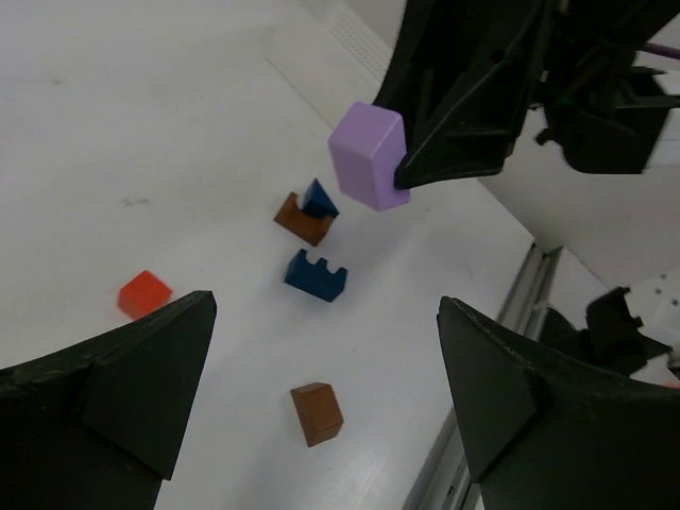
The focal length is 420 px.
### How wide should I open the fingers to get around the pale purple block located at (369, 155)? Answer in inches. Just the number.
1.4

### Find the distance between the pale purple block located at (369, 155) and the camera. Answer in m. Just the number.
0.187

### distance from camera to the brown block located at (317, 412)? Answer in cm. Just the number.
36.2

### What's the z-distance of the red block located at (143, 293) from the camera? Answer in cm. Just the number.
33.5

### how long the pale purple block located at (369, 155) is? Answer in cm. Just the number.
5.0

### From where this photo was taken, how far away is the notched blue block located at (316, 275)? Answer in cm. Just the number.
43.4

